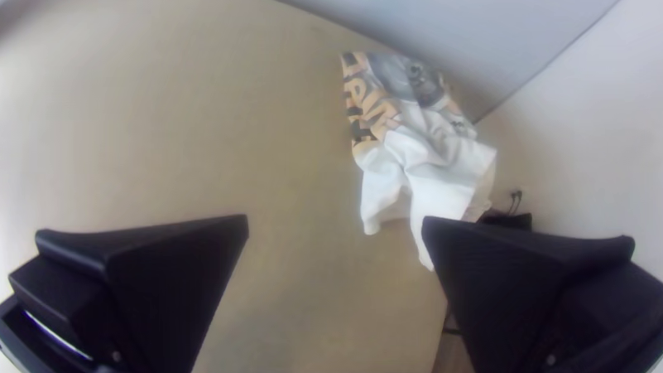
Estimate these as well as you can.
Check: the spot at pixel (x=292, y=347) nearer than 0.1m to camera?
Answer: No
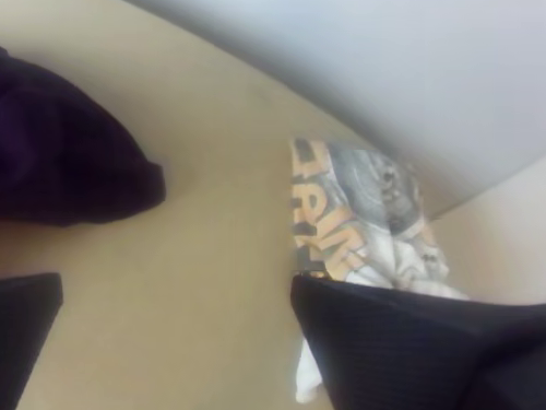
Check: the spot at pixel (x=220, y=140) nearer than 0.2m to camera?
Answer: No
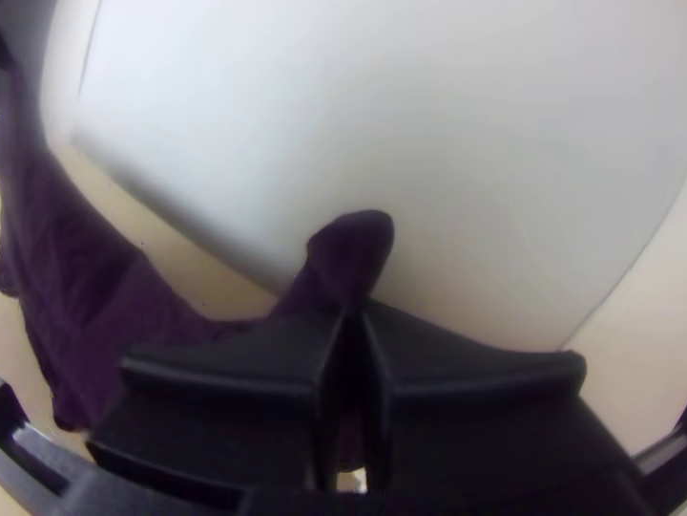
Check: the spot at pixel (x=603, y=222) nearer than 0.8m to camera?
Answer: Yes
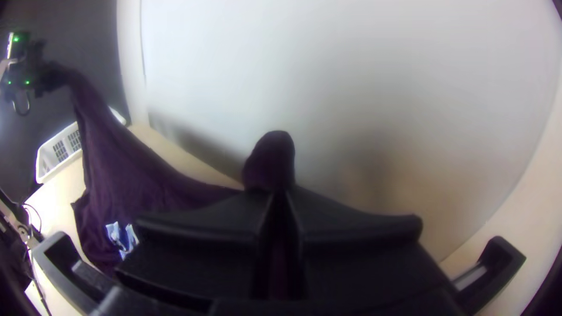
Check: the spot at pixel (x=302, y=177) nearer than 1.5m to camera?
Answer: Yes
